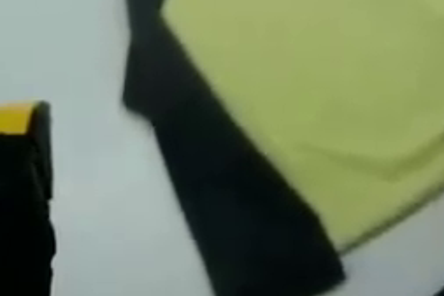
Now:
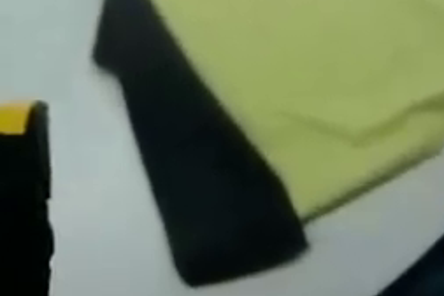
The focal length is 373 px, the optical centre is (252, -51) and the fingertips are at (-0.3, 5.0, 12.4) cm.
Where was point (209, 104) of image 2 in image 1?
[240, 140]
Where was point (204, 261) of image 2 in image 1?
[245, 294]
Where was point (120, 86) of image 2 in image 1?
[152, 130]
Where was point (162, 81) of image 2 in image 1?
[189, 115]
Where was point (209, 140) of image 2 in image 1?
[244, 179]
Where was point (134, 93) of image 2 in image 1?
[165, 134]
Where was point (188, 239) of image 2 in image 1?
[228, 274]
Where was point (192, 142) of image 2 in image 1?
[224, 178]
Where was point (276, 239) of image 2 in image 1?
[314, 271]
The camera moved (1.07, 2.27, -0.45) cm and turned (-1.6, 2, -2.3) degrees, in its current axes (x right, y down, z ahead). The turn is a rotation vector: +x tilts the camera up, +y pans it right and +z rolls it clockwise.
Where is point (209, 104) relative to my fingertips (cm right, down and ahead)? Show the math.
Match in image 1: (240, 140)
Lens distortion: too large to triangulate
Estimated depth ≈ 26.6 cm
Right of the camera ≈ -3.3 cm
Down from the camera ≈ 11.9 cm
From the fingertips = (right, down, depth) - fingertips = (-3.3, 11.9, 26.6) - (-0.3, 5.0, 12.4) = (-3.0, 6.9, 14.2) cm
Between the fingers? no
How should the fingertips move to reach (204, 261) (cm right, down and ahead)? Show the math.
Match in image 1: (245, 294)
Lens distortion: too large to triangulate
Estimated depth ≈ 17.5 cm
Right of the camera ≈ -3.1 cm
Down from the camera ≈ 20.1 cm
From the fingertips = (right, down, depth) - fingertips = (-3.1, 20.1, 17.5) - (-0.3, 5.0, 12.4) = (-2.8, 15.1, 5.1) cm
Between the fingers? no
